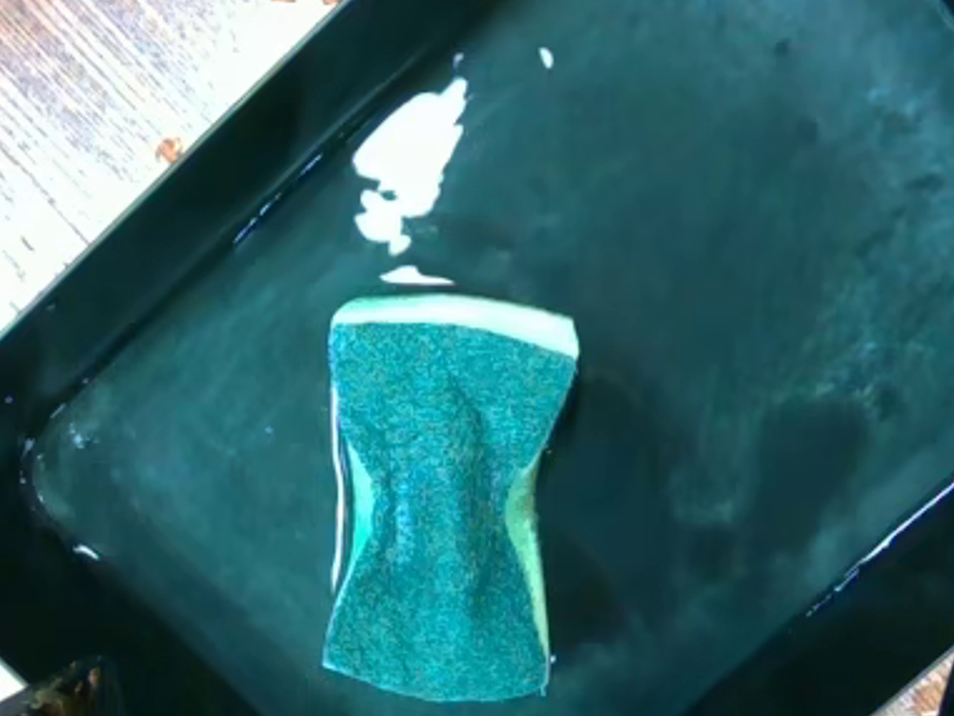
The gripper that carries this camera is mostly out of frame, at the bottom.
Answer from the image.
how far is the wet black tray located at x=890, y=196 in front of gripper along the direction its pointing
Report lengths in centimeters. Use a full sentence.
Looking down the gripper's axis, the fingertips are behind the wet black tray located at x=890, y=196 by 13.7 cm.
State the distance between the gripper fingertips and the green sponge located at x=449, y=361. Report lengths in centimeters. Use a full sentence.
From the end effector fingertips to the green sponge located at x=449, y=361 it is 8.9 cm.
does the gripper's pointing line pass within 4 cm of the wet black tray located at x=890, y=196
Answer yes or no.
no
